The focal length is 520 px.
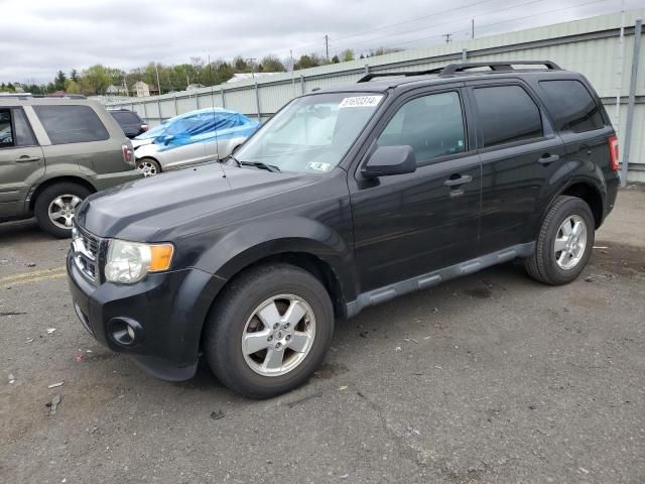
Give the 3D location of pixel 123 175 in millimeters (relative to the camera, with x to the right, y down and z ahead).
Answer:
(-2842, -943, 7477)

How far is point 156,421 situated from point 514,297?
10.1 ft

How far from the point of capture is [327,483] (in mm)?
2422

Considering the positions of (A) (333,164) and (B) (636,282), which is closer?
(A) (333,164)

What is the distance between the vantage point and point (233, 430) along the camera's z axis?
2842 mm

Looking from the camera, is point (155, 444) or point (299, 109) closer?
point (155, 444)

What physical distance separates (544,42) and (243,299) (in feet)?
29.5

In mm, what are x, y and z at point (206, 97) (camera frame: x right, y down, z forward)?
(-5190, -6448, 23344)

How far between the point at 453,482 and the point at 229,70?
6384 centimetres

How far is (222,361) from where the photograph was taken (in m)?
2.88

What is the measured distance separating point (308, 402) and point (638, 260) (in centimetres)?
409

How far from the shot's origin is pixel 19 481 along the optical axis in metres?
2.51

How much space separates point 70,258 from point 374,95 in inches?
92.0

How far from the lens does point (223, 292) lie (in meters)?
2.90

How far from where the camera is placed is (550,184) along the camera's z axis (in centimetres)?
432

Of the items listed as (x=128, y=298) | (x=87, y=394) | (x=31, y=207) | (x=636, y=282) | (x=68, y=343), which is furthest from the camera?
(x=31, y=207)

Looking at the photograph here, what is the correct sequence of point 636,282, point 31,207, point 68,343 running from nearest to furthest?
point 68,343, point 636,282, point 31,207

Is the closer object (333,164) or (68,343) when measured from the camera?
(333,164)

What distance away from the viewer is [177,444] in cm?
275

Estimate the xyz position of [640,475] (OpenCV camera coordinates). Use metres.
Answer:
(1.45, 1.06, 2.38)

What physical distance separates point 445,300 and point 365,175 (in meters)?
1.72

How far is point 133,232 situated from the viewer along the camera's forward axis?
2801 millimetres

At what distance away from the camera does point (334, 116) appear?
148 inches
